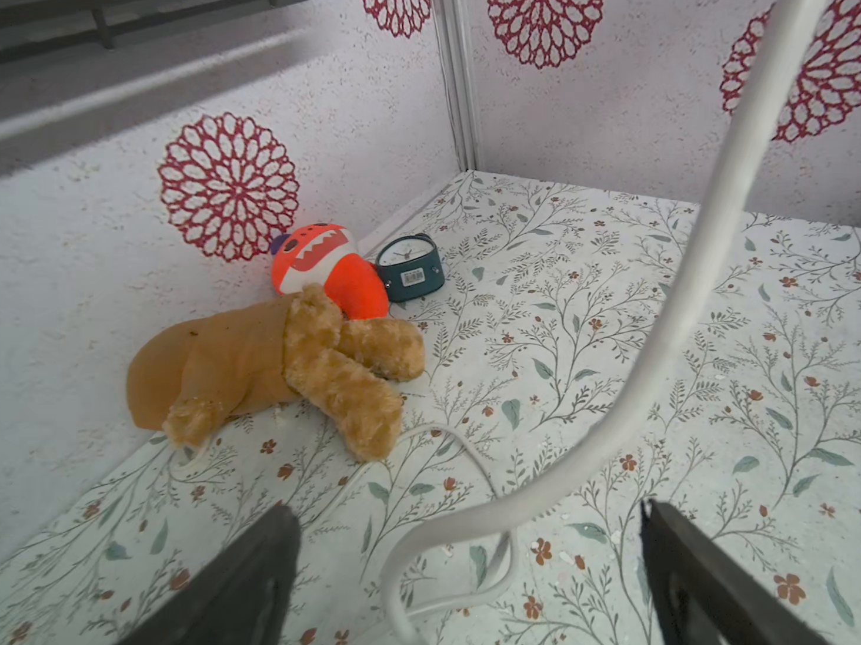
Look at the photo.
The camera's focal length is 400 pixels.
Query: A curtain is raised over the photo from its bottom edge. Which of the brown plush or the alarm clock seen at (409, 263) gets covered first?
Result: The brown plush.
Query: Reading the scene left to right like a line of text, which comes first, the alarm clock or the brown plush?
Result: The brown plush.
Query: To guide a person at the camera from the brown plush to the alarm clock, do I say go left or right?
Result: Right.
